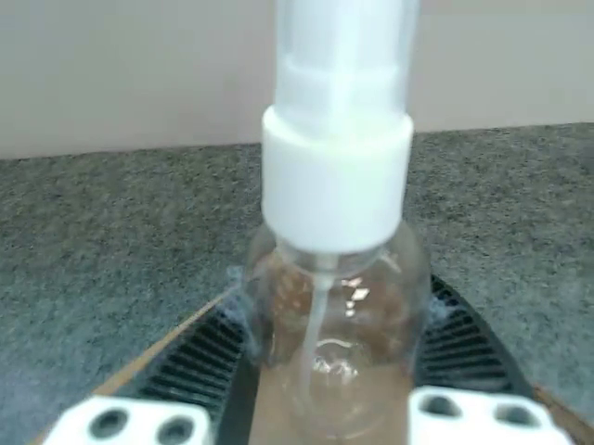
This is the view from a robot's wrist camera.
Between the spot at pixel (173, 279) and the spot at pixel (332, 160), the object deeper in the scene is the spot at pixel (173, 279).
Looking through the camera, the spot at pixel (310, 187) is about 0.080 m away.
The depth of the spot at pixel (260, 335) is 0.108 m.
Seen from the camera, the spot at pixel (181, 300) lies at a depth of 0.208 m.
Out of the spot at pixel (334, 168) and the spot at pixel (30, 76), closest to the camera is the spot at pixel (334, 168).
